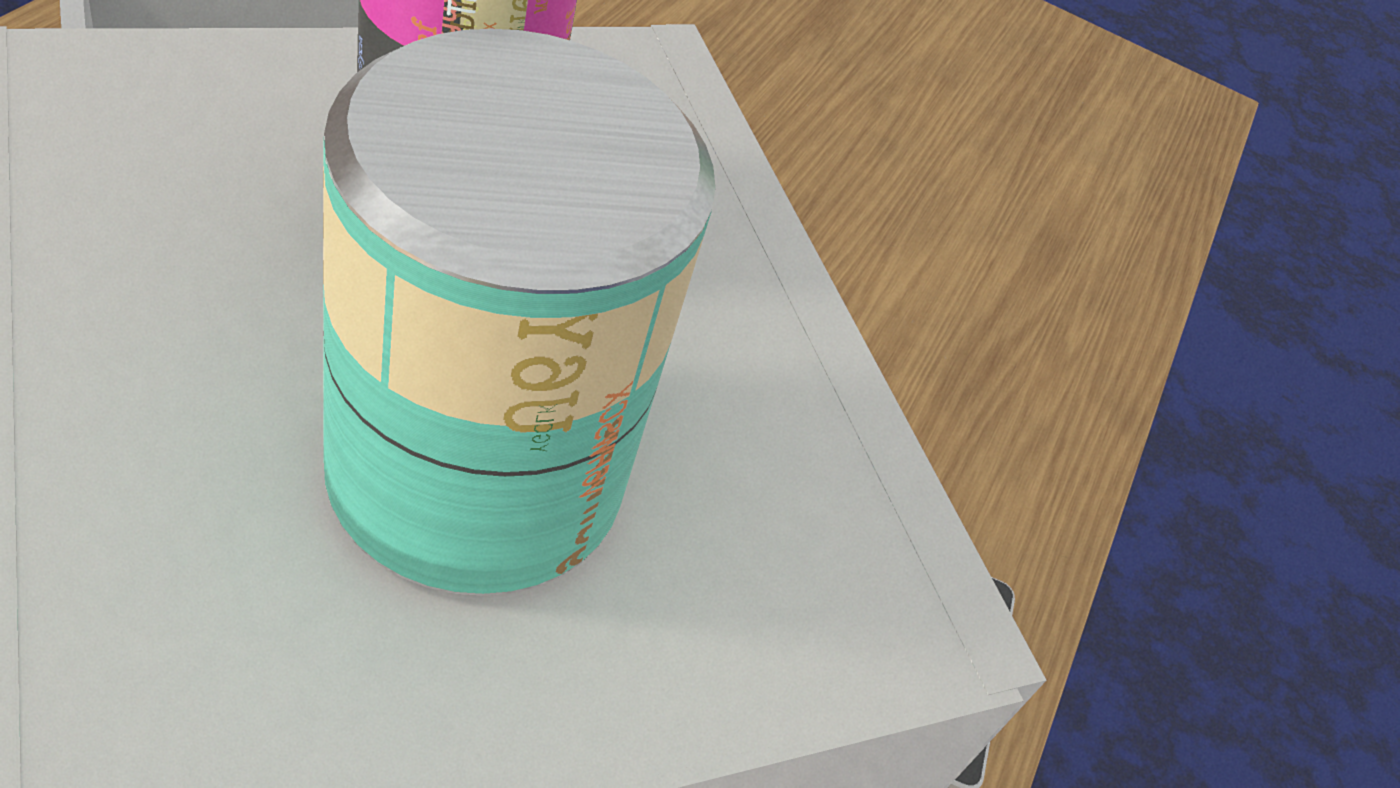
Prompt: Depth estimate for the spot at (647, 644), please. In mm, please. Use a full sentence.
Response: The distance between the lens and the spot at (647, 644) is 296 millimeters.

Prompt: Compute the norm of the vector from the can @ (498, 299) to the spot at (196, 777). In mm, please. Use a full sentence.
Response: The Euclidean distance from the can @ (498, 299) to the spot at (196, 777) measures 122 millimeters.

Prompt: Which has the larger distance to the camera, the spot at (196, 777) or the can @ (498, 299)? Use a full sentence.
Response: Seen from the camera, of the spot at (196, 777) and the can @ (498, 299) the further one is the spot at (196, 777).

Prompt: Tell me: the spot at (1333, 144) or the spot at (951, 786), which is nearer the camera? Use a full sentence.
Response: In the comparison between the spot at (1333, 144) and the spot at (951, 786), the closer to the camera is the spot at (951, 786).

